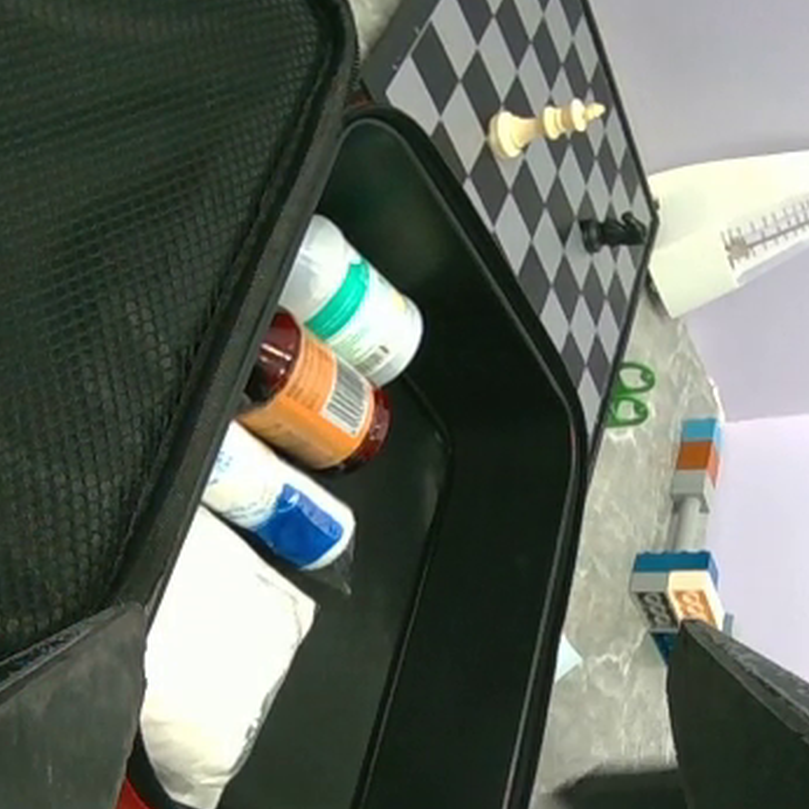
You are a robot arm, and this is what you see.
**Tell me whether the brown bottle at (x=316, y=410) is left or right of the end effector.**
left

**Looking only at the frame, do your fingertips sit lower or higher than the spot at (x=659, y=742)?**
higher

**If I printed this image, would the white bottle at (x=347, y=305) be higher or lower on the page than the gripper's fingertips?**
higher

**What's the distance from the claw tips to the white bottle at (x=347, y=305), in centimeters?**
23.2

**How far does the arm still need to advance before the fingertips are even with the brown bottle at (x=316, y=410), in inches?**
6.5

